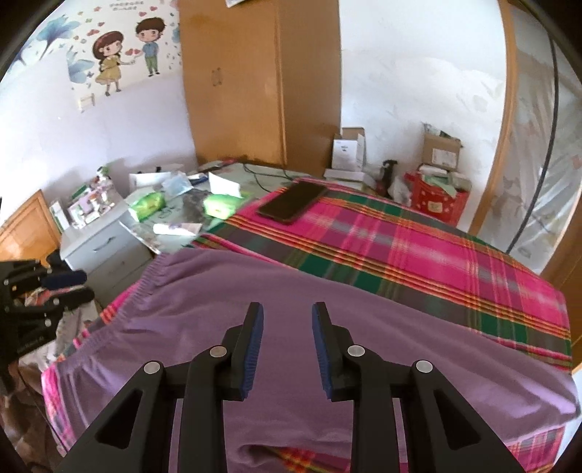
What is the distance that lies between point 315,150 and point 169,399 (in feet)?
4.101

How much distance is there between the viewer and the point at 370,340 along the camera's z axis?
0.729ft

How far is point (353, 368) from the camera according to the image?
0.231 feet

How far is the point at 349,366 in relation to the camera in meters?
0.072

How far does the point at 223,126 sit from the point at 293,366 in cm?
123.0

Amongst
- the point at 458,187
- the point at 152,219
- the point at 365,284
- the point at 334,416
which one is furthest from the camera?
the point at 458,187

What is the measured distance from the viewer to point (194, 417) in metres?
0.047

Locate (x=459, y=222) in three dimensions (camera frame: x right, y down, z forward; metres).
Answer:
(1.006, -0.161, 1.052)

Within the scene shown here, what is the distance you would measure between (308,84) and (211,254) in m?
0.993

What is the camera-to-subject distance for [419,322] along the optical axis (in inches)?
9.28

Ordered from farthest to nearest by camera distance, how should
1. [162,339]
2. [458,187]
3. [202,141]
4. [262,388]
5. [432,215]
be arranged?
[202,141] > [432,215] > [458,187] > [162,339] > [262,388]

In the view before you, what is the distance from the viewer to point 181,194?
2.633ft

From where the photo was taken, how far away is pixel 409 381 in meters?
0.062

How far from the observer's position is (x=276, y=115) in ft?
2.761

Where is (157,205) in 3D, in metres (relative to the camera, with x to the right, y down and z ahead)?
(-0.490, -0.166, 0.712)

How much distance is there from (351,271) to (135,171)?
1432 millimetres

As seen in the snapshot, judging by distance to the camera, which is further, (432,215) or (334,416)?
(432,215)

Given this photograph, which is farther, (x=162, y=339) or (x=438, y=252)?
(x=438, y=252)

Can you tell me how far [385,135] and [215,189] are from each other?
1.030 m

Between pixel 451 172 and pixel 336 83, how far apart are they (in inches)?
31.58

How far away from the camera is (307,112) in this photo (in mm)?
955

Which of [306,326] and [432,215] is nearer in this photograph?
[306,326]

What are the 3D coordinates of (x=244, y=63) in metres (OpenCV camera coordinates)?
(-0.204, -0.843, 0.737)
